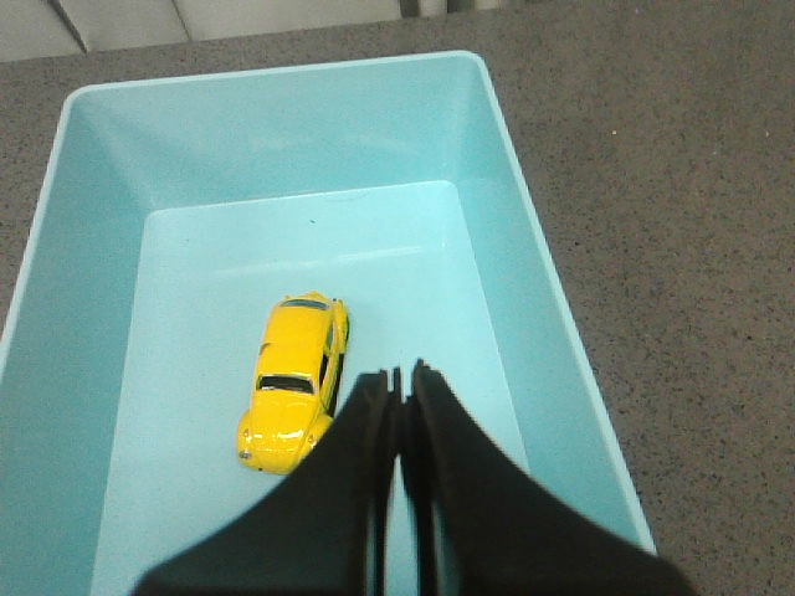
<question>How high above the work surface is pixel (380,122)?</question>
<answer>64 millimetres.</answer>
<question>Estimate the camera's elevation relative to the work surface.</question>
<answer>325 millimetres.</answer>
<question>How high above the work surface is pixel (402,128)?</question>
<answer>58 millimetres.</answer>
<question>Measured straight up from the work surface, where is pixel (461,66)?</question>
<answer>101 millimetres.</answer>
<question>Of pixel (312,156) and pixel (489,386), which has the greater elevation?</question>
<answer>Pixel (312,156).</answer>
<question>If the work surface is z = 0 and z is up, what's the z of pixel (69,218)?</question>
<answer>84 millimetres.</answer>
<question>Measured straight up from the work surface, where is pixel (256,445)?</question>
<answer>23 millimetres.</answer>
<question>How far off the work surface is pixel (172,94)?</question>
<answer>97 millimetres.</answer>
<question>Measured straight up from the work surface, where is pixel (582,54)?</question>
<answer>0 millimetres.</answer>
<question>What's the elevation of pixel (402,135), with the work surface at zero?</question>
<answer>53 millimetres.</answer>
